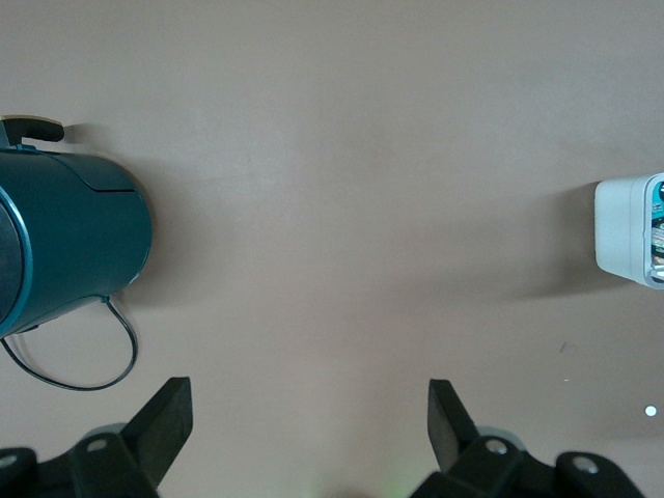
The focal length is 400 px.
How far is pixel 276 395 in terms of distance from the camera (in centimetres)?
68.4

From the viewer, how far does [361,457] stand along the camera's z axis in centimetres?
69.5

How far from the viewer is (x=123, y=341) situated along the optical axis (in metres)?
0.679

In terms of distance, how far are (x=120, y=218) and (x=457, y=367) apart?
564 millimetres

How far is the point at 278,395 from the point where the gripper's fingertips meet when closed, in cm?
55.7

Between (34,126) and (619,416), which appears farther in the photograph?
(619,416)

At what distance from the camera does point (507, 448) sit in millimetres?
102

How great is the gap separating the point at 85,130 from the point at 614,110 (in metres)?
0.812

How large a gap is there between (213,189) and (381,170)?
26.6cm

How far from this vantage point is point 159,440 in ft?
0.408

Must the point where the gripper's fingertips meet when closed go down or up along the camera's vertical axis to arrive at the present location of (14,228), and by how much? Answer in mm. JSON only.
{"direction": "up", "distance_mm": 87}

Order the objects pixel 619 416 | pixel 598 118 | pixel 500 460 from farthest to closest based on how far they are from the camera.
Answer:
1. pixel 619 416
2. pixel 598 118
3. pixel 500 460

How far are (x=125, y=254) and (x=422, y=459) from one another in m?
0.585

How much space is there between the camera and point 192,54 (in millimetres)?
606

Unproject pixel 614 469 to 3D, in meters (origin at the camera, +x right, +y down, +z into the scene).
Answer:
(0.068, 0.053, 0.097)

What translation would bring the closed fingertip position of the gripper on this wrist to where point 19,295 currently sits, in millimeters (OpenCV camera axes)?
(-313, -20, 243)

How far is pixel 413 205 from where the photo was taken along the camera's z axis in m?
0.627

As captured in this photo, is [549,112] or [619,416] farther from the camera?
[619,416]

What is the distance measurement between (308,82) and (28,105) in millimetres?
443

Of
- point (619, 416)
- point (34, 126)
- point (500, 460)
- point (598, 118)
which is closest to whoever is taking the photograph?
point (500, 460)

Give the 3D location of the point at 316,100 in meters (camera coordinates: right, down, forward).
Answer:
(-0.028, -0.233, 0.609)

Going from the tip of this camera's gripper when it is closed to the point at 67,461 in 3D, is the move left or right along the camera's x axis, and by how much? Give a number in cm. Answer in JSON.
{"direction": "left", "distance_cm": 5.9}

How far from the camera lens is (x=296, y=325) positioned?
2.178 feet

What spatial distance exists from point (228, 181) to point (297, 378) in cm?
34.3

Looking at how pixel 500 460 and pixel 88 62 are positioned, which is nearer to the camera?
pixel 500 460

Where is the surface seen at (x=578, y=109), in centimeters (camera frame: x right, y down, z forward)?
(36.4, -21.6, 59.6)

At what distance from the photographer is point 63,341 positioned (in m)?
0.684
